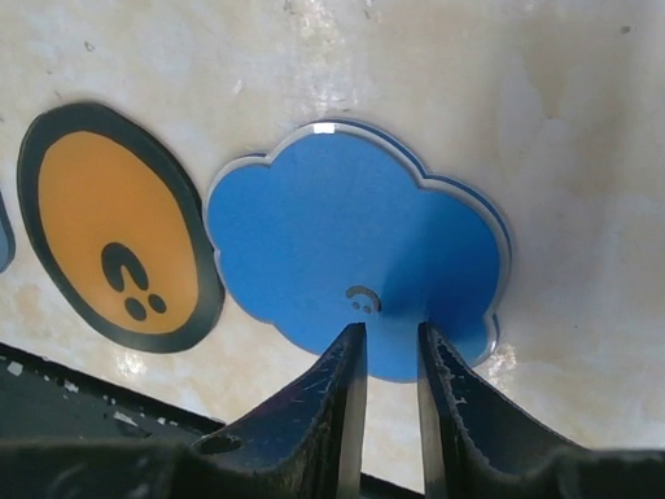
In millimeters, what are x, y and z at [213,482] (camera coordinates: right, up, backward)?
(-7, -15, -36)

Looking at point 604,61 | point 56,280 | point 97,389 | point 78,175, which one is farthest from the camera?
point 97,389

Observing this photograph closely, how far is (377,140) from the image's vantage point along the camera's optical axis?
132 millimetres

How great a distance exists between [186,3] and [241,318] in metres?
0.093

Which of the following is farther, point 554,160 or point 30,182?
point 30,182

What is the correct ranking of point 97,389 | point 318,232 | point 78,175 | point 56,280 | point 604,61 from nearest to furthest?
1. point 604,61
2. point 318,232
3. point 78,175
4. point 56,280
5. point 97,389

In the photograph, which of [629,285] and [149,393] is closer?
[629,285]

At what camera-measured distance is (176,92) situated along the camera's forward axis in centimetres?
15.5

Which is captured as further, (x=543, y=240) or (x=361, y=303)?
(x=361, y=303)

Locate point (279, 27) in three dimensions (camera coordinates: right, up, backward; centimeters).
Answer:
(-1.2, 5.1, -13.2)

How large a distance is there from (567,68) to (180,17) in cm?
9.4

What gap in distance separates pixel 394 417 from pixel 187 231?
0.280 ft

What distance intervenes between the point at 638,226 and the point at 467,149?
40 mm

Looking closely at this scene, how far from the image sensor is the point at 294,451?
0.222 feet

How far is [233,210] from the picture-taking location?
0.536 ft

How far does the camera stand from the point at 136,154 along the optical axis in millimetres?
172

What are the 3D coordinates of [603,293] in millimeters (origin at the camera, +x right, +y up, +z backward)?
(63, -10, -122)

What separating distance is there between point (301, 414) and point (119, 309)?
14.4cm

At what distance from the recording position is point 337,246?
0.152 metres

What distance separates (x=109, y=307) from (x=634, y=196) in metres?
0.180

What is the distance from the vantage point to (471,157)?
0.405 feet

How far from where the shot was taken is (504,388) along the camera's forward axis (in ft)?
0.484

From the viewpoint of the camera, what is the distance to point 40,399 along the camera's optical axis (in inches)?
10.81
